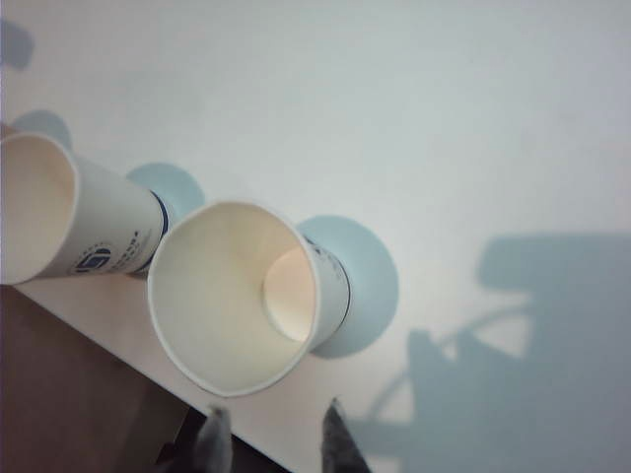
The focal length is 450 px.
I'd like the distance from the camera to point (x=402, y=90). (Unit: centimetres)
I'd estimate 25.2 centimeters.
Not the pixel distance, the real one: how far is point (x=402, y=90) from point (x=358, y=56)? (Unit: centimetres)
Looks like 3.5 centimeters.
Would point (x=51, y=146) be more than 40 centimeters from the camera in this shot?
No.
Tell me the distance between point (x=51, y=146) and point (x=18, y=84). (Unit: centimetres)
About 18.6 centimeters apart.
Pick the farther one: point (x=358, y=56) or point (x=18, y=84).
Looks like point (x=18, y=84).
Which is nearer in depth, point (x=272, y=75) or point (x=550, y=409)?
It looks like point (x=550, y=409) is nearer.
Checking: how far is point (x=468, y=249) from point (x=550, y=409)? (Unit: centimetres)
Looks like 8.2 centimeters.
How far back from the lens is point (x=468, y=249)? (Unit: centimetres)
22.8 centimeters.
